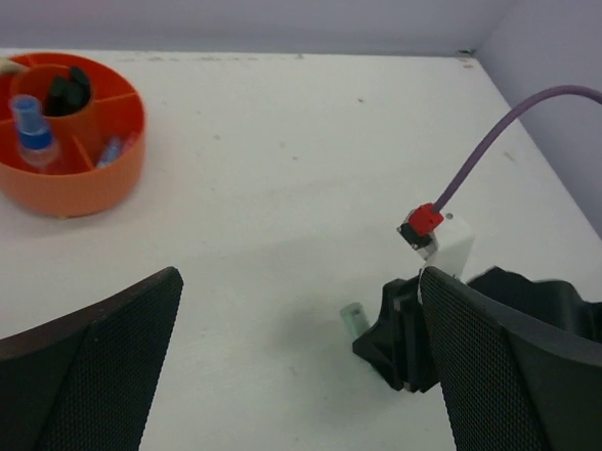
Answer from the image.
nearer of the organiser at column 76, row 188 and the blue-capped bottle at column 29, row 132	The blue-capped bottle.
nearer of pixel column 500, row 427 and pixel column 257, row 439	Pixel column 500, row 427.
nearer of pixel column 554, row 207 and pixel column 223, row 268	Pixel column 223, row 268.
